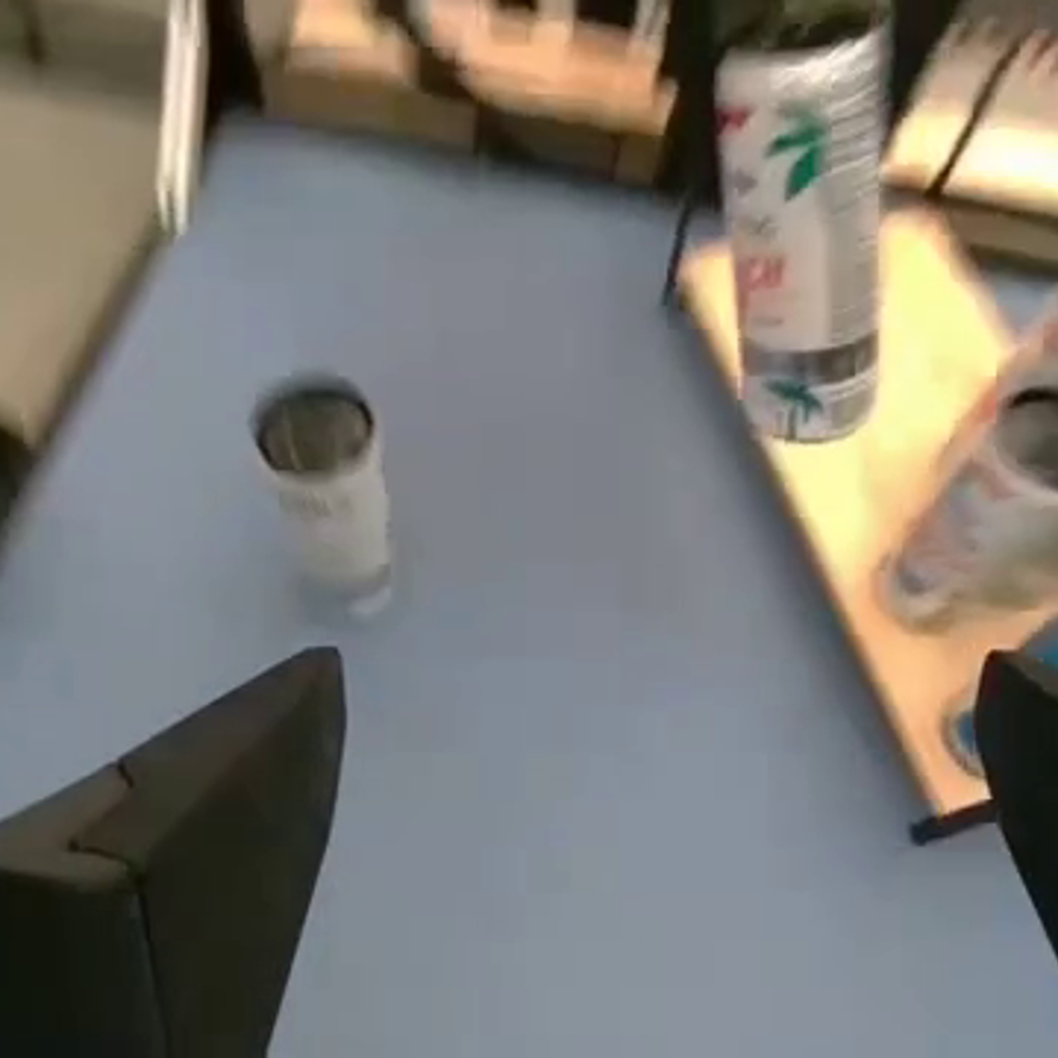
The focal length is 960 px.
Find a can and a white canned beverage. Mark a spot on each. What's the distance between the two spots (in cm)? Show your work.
Can: at (988, 553), depth ≈ 44.6 cm
White canned beverage: at (315, 421), depth ≈ 43.0 cm
Offset in the image plane ≈ 31.6 cm
Depth offset = 44.6 - 43.0 = 1.6 cm
Distance = √(offset in the image plane² + depth offset²) = √(31.6² + 1.6²) = 31.6 cm
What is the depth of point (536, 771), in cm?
51.3
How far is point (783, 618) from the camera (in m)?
0.573
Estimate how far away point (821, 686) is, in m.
0.554
